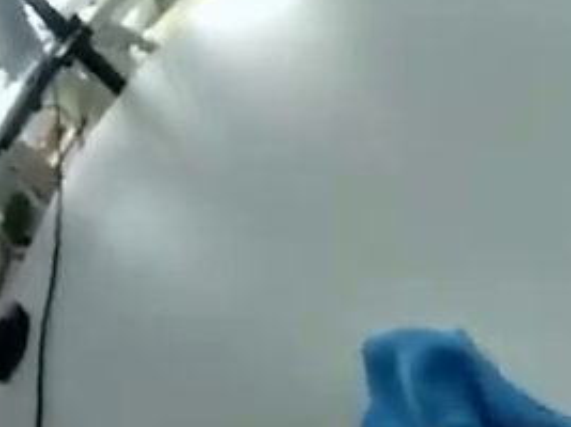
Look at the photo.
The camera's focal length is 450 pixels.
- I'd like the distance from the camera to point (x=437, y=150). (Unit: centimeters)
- 19 cm
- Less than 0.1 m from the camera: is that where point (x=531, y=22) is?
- no
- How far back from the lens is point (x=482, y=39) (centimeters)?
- 22 cm
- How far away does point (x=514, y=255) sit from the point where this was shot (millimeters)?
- 144 mm
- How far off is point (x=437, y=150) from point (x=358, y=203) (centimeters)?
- 4 cm
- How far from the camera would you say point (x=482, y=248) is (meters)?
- 0.15 m
